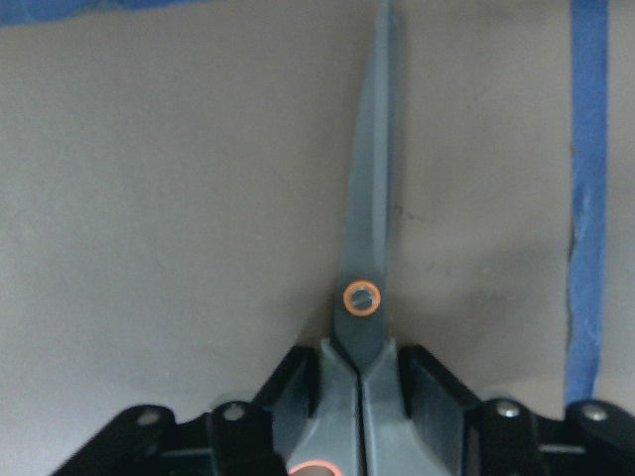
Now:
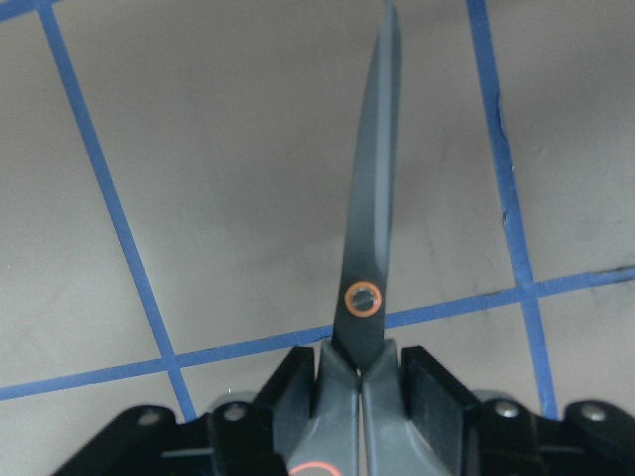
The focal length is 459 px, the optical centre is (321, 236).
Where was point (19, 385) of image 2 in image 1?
out of view
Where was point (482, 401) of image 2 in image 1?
on the gripper
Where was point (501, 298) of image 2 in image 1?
out of view
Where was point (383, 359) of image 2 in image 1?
moved
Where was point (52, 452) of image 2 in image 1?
out of view
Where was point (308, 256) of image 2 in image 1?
out of view
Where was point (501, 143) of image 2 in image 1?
out of view
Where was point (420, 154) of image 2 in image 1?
out of view
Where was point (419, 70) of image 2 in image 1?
out of view
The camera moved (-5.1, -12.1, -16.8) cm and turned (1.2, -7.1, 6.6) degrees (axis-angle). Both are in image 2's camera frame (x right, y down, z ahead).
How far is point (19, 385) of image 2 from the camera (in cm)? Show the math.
In image 1: out of view, so can't triangulate
Estimated depth: about 33.7 cm
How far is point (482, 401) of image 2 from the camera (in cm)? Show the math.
In image 1: it moves with the camera, so can't triangulate
Estimated depth: about 10.7 cm
